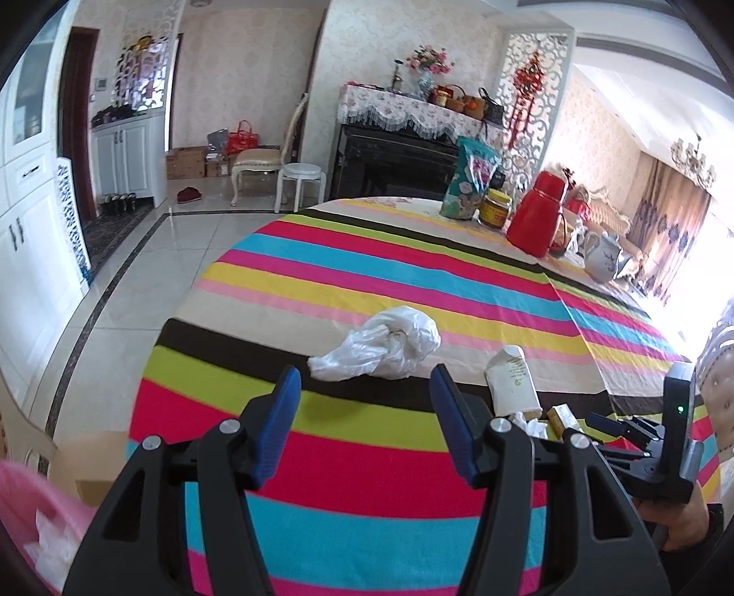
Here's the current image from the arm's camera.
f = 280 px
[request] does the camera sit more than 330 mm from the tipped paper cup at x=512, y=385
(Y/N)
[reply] N.
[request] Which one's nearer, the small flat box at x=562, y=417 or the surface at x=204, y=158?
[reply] The small flat box at x=562, y=417.
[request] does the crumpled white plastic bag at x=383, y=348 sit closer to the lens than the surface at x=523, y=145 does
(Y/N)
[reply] Y.
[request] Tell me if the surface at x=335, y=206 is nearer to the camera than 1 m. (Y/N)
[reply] Y.
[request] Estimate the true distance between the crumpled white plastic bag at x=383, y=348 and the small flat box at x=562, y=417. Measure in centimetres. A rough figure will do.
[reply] About 24 cm.
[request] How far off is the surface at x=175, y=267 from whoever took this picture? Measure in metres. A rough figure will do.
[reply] About 1.53 m.
